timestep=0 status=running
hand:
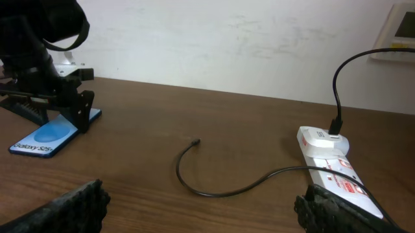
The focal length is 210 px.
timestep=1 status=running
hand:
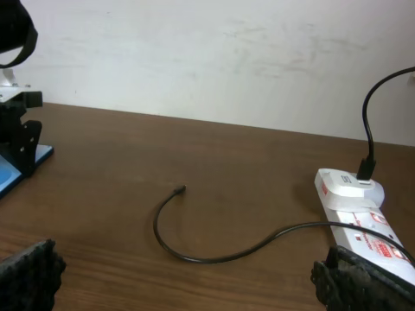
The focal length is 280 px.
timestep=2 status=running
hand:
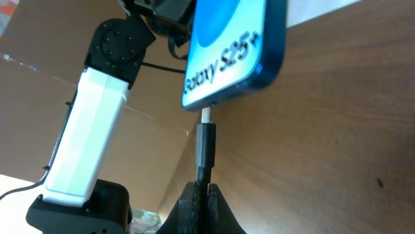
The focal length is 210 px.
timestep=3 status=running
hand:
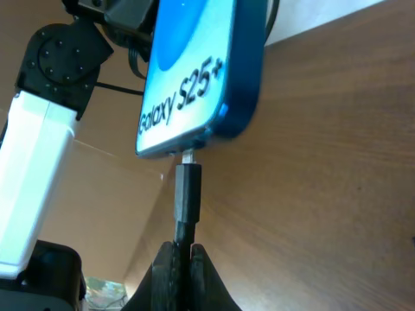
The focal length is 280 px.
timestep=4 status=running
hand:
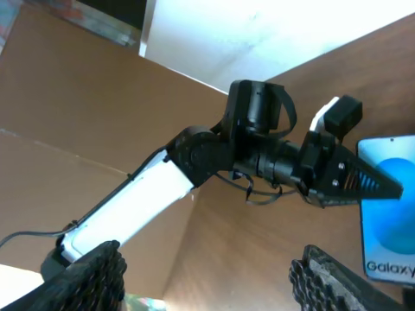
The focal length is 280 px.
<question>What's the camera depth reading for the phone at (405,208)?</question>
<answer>Approximately 29.9 centimetres.</answer>
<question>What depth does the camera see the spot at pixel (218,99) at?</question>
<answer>The camera is 107.6 centimetres from the spot at pixel (218,99).</answer>
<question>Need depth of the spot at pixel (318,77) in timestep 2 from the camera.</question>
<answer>The spot at pixel (318,77) in timestep 2 sits about 43.2 centimetres away.</answer>
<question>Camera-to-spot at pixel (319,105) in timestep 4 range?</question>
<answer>The spot at pixel (319,105) in timestep 4 sits about 54.3 centimetres away.</answer>
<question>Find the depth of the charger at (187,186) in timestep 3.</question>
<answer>Somewhere near 9.4 centimetres.</answer>
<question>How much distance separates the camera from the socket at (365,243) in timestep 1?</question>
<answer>I'd estimate 30.9 centimetres.</answer>
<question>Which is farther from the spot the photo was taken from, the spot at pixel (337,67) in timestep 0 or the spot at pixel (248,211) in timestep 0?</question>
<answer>I'd go with the spot at pixel (337,67) in timestep 0.</answer>
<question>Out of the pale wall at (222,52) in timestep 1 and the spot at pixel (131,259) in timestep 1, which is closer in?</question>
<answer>Looks like the spot at pixel (131,259) in timestep 1.</answer>
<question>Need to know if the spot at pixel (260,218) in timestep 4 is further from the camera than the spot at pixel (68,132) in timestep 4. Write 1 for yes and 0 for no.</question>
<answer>0</answer>
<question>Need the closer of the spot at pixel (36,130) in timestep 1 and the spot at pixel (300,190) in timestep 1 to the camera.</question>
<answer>The closer one is the spot at pixel (36,130) in timestep 1.</answer>
